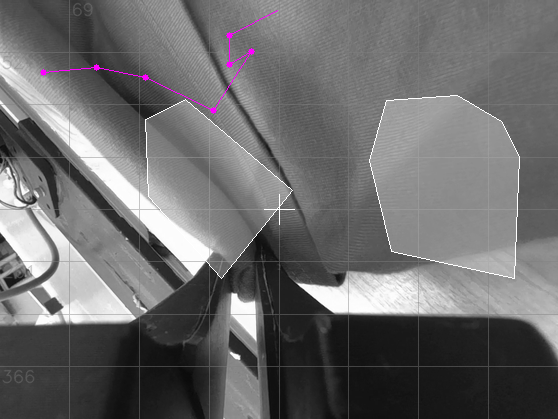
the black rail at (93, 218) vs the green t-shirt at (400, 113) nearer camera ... the green t-shirt
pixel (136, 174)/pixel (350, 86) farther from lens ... pixel (136, 174)
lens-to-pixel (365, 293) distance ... 5.3 inches
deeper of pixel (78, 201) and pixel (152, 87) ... pixel (78, 201)
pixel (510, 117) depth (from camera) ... 2.9 inches
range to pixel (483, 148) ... 3.1 inches
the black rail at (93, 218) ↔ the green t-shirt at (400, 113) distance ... 10.5 inches
